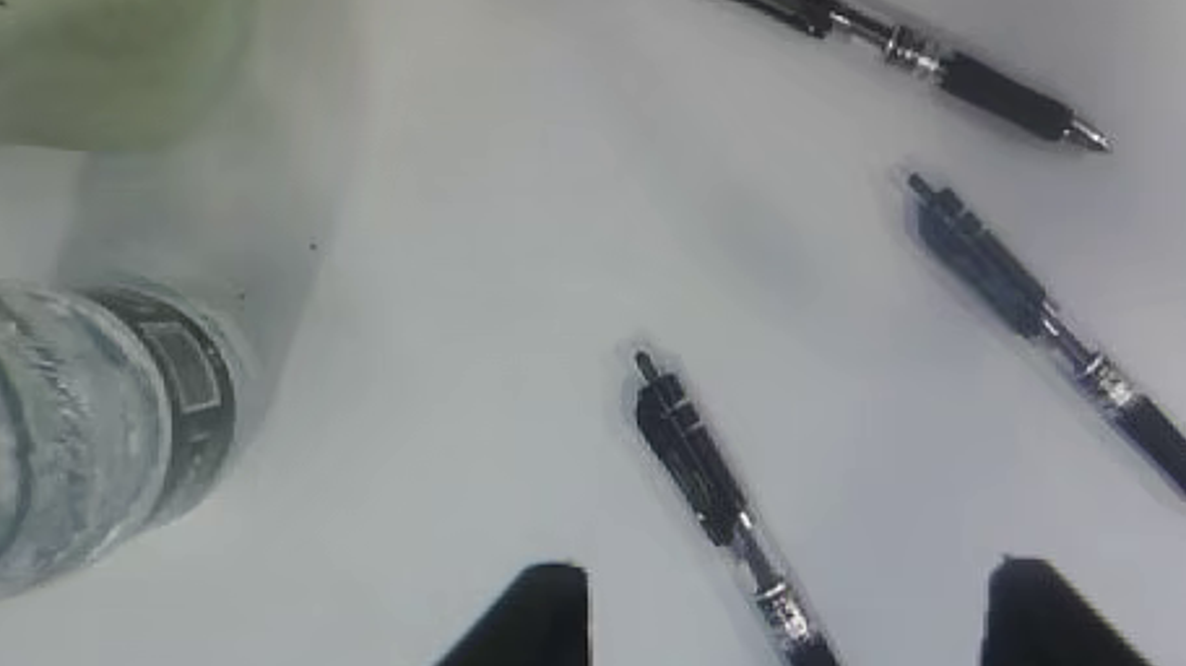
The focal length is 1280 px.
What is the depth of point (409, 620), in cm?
34.7
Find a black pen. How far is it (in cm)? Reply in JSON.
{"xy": [953, 230], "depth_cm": 36.6}
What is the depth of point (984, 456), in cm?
37.4
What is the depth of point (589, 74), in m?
0.353
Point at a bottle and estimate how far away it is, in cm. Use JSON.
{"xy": [92, 409], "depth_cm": 23.3}
